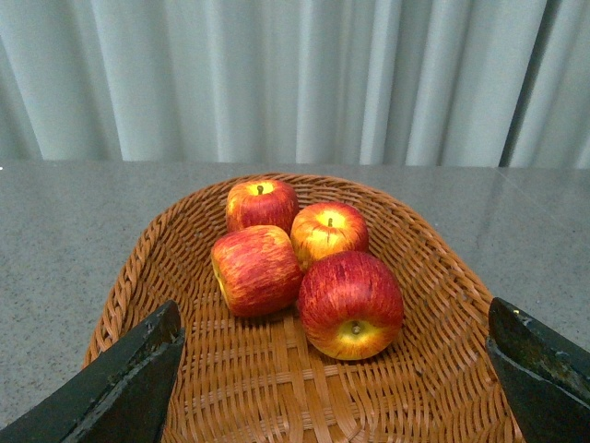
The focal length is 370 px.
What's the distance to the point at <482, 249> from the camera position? 40cm.
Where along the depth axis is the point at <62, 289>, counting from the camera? 34cm.
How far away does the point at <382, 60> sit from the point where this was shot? 55cm.
